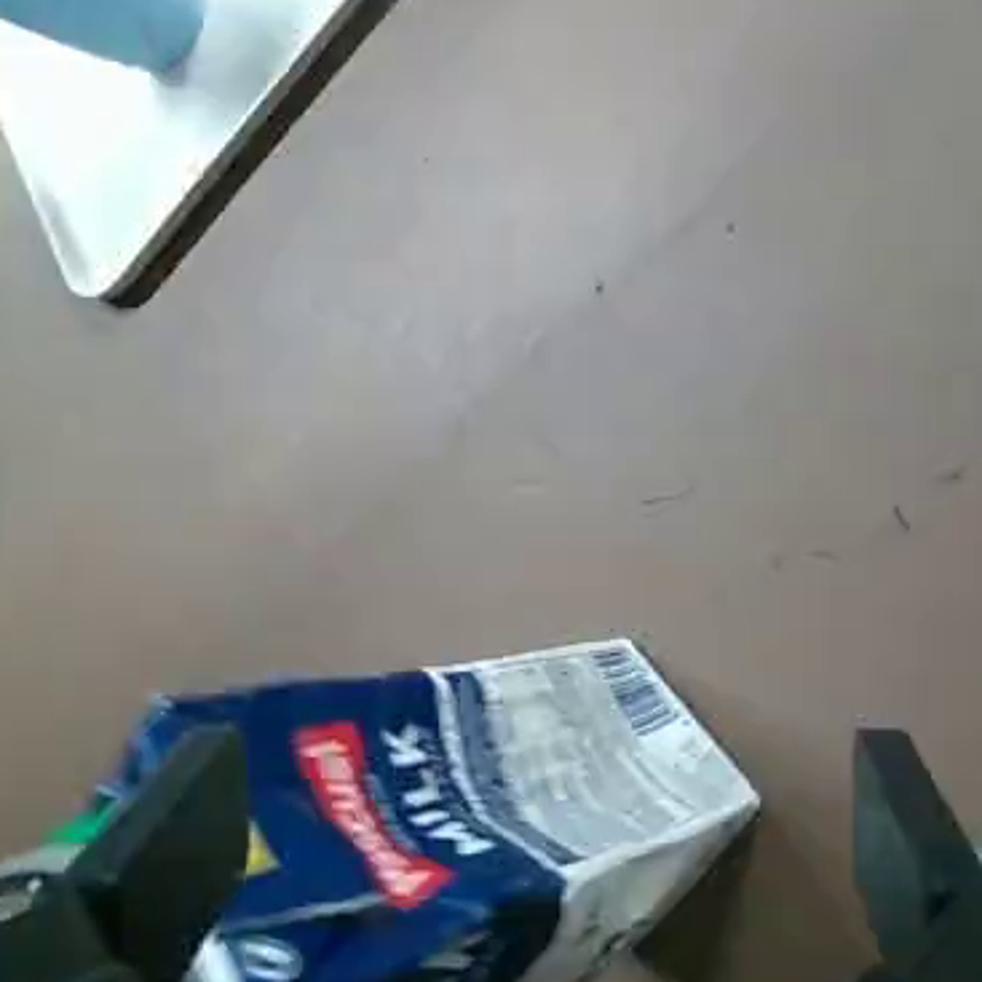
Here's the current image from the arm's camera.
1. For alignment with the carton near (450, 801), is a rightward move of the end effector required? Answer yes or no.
No
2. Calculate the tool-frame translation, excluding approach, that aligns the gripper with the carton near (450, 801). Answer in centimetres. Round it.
It's 3 cm to the left and 5 cm down.
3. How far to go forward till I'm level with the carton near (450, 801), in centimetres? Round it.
The carton near (450, 801) is 8 cm ahead.
